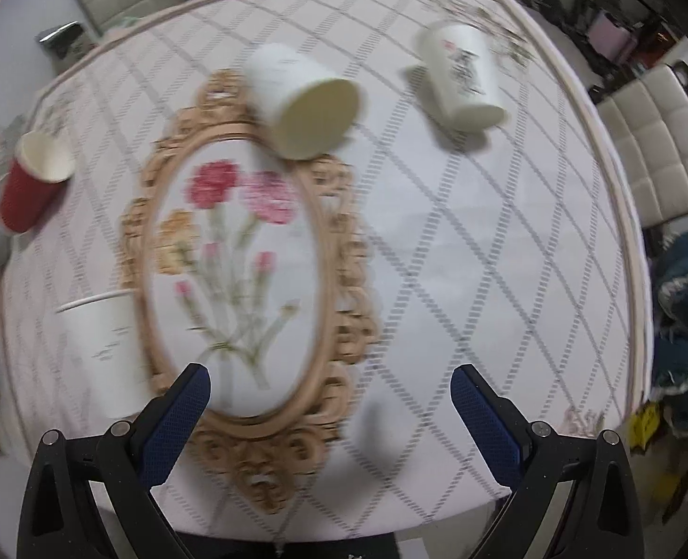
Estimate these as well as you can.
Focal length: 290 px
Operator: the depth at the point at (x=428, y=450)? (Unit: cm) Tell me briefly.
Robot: Its depth is about 19.2 centimeters.
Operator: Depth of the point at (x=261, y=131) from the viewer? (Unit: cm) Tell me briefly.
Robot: 21.1 centimeters.
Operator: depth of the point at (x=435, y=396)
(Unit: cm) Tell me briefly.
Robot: Close to 19.6 centimeters.
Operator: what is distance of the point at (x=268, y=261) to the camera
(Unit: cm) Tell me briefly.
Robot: It's about 20.2 centimeters away.
